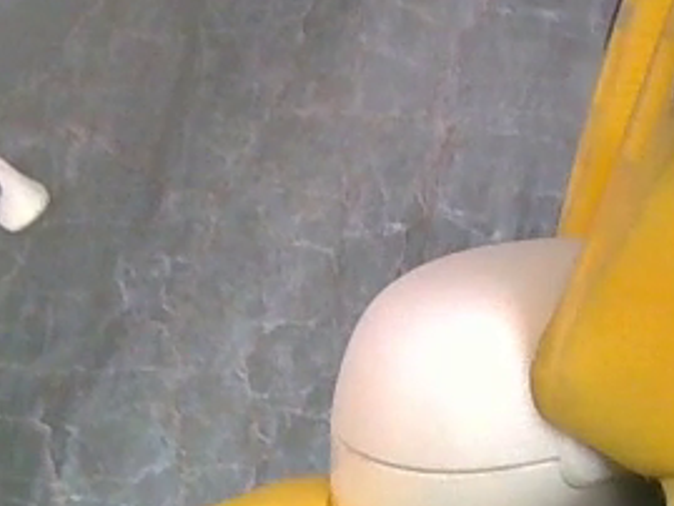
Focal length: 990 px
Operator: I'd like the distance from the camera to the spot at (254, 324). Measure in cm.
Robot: 30.9
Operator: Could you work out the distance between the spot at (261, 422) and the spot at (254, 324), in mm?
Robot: 29
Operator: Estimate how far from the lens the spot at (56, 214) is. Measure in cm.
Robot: 32.0
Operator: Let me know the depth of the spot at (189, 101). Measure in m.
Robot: 0.325
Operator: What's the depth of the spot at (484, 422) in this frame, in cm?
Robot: 8.1
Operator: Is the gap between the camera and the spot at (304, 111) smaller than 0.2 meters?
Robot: No.
